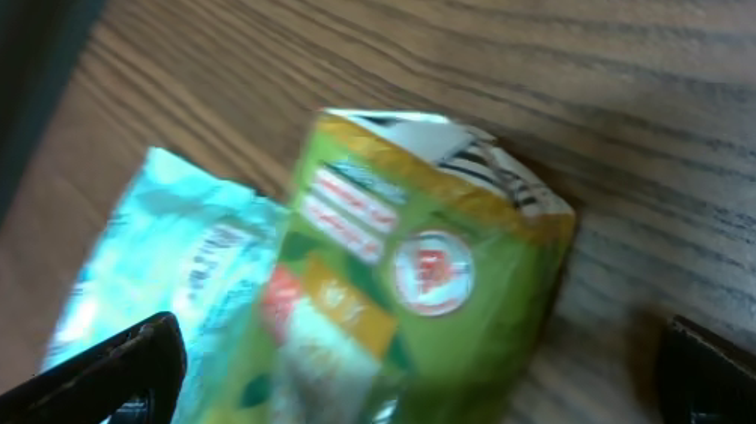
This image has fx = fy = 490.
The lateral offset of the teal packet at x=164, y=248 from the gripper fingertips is 7.5 cm to the left.
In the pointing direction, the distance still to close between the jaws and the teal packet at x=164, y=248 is 4.8 cm.
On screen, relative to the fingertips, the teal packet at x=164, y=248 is higher.
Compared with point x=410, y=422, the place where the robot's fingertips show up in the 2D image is higher.
